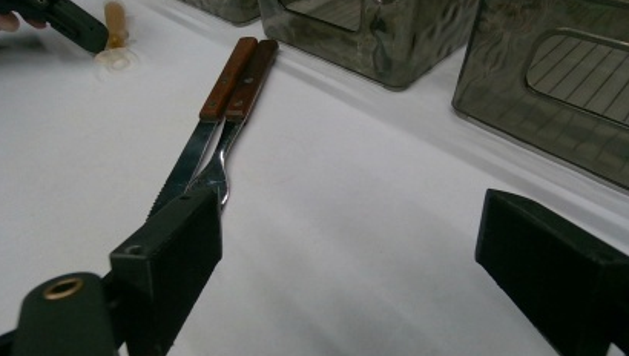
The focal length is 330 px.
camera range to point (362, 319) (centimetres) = 12.9
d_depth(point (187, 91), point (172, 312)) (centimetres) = 18.0
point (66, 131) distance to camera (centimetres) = 23.0
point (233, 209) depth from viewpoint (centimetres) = 17.1
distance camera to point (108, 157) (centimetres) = 20.8
